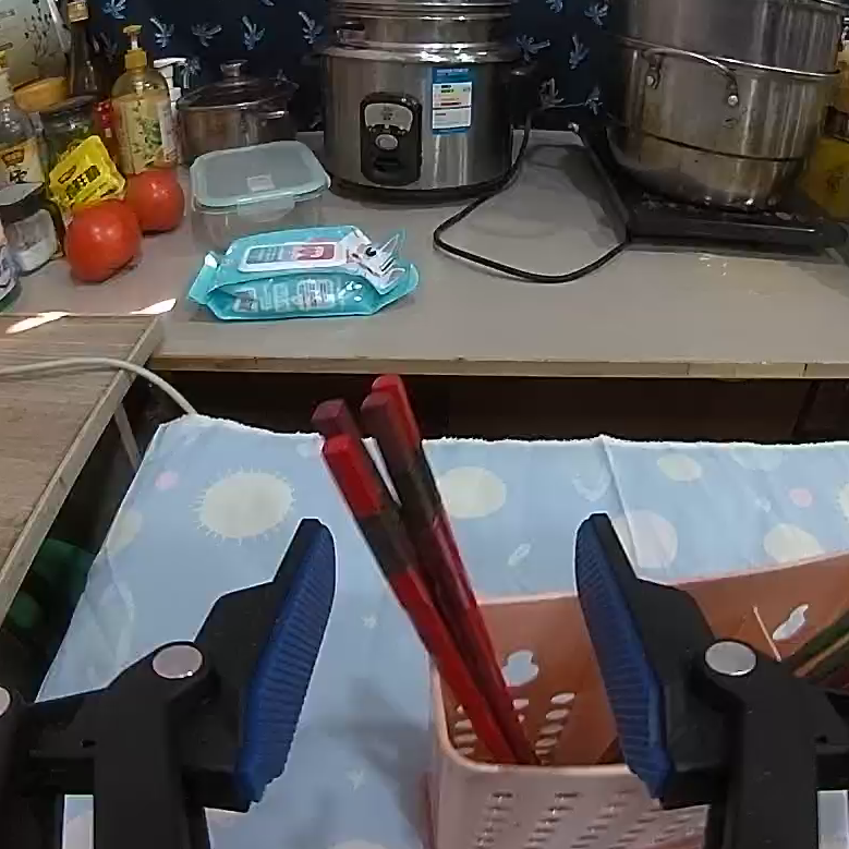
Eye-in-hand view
(1) What's farther from the viewpoint: the steel steamer pot located at <725, 15> or the rice cooker?
Solution: rice cooker
(2) Guess how far the wipes pack is from the lens. Use inches. Number only.
Solution: 22.5
(3) What's the depth to the pink perforated utensil basket in inches? Number only.
Solution: 7.2
(4) how long the wipes pack is in inches? Number only.
Solution: 7.9
